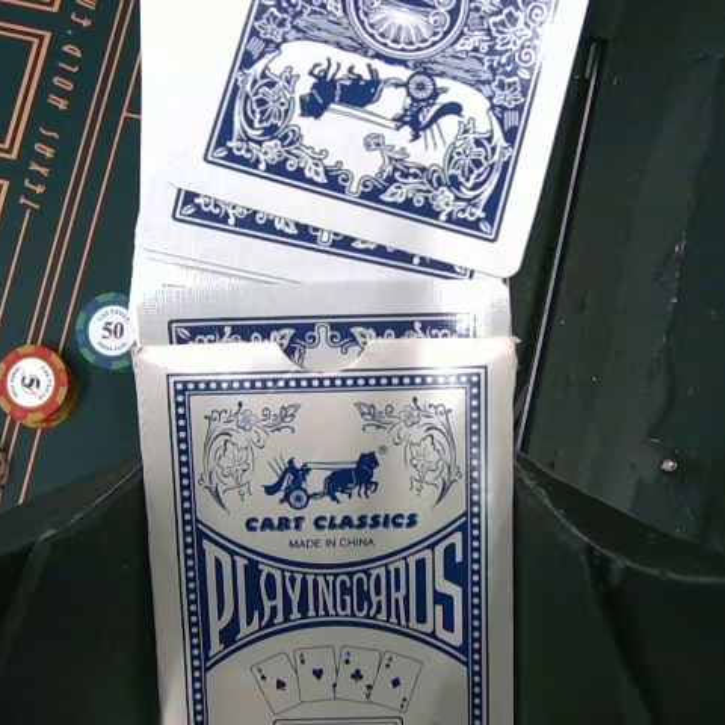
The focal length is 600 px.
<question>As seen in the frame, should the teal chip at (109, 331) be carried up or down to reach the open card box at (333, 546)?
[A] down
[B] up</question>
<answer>[A] down</answer>
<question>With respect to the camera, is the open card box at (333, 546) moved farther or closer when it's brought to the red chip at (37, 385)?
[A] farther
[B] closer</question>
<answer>[A] farther</answer>
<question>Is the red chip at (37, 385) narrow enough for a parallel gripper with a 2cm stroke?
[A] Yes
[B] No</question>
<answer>[B] No</answer>
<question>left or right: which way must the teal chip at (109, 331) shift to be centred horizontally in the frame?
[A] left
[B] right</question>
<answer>[B] right</answer>
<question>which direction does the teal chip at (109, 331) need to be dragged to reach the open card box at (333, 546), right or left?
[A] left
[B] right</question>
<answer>[B] right</answer>
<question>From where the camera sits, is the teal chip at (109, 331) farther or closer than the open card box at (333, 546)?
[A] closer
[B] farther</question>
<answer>[B] farther</answer>
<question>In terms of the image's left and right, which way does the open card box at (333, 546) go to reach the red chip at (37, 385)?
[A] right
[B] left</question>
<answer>[B] left</answer>
